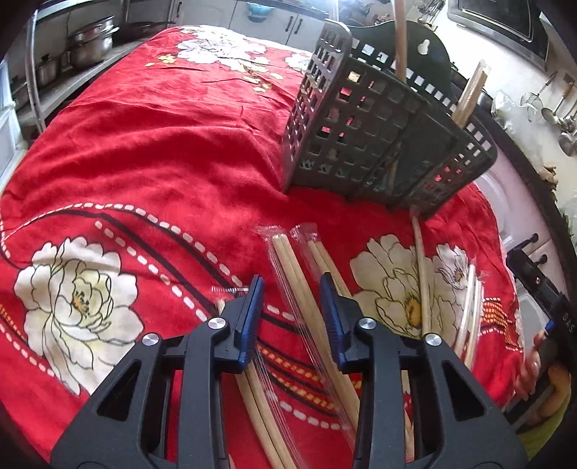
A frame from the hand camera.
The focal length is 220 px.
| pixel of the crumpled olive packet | No crumpled olive packet in this image |
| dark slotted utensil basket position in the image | <378, 144> |
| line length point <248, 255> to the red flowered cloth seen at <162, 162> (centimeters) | 9 |
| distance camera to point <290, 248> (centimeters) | 13 |
